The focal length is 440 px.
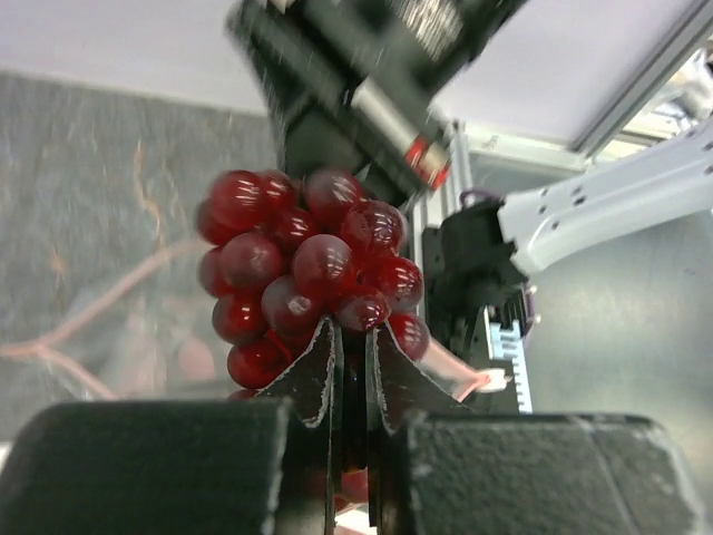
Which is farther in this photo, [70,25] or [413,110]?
[70,25]

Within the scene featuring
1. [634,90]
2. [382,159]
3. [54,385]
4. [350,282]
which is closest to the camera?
[350,282]

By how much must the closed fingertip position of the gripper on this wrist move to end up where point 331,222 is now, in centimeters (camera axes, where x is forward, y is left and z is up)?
(1.3, 1.0, 3.6)

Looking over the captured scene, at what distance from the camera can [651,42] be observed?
56.2 centimetres

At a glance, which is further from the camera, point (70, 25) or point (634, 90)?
point (634, 90)

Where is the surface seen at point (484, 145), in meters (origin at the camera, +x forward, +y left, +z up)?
(0.668, -0.186, 0.190)

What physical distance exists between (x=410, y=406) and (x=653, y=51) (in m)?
0.693

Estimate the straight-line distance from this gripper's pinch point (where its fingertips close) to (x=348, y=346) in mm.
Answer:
38

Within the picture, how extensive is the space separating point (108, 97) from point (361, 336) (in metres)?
0.612

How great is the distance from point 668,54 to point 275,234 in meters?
0.636

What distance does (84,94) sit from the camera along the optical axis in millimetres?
567

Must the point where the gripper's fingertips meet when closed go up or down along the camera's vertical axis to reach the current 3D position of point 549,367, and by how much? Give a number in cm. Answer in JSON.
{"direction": "down", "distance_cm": 9.6}

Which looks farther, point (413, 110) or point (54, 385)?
point (54, 385)

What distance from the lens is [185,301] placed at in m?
0.460

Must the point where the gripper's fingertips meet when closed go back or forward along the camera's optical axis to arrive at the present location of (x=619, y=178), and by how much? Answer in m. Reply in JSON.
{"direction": "forward", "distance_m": 0.193}

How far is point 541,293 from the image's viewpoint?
22.02 inches

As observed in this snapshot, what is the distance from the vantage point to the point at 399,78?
159 millimetres

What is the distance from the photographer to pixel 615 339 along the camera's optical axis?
1.798 feet

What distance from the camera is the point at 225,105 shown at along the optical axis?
60.7cm

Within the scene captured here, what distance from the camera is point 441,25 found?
0.164m

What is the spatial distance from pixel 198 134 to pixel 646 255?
2.138 feet

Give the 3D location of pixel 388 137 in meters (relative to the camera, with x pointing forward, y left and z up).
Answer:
(0.168, -0.010, 0.050)

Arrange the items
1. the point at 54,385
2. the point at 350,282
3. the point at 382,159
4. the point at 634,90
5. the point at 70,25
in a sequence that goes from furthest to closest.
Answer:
the point at 634,90 > the point at 70,25 > the point at 54,385 > the point at 382,159 > the point at 350,282

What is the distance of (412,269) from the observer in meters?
0.154

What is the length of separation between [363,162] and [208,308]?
332mm

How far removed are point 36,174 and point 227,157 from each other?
21.5cm

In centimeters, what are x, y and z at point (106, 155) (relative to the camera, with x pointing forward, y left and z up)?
(52.8, 31.3, 13.9)
